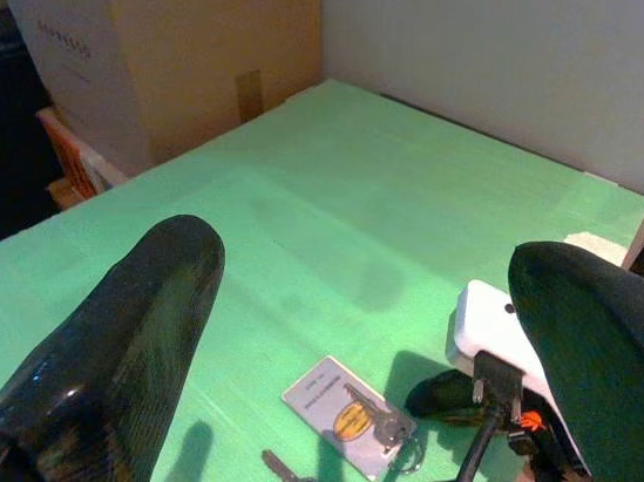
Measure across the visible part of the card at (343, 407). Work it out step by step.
Real size ≈ 8.2 cm
Opposite edges: (306, 373), (396, 455)
Size in the image = √((396 - 306)² + (455 - 373)²) = 122 px
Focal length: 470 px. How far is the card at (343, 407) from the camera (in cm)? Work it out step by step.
Depth = focal length × real size / size in the image = 470 × 8.2 / 122 = 31.6 cm
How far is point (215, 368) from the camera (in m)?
0.348
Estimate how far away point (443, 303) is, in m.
0.402
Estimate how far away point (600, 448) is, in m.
0.072
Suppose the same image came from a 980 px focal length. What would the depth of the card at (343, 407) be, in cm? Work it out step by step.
Depth = focal length × real size / size in the image = 980 × 8.2 / 122 = 65.9 cm
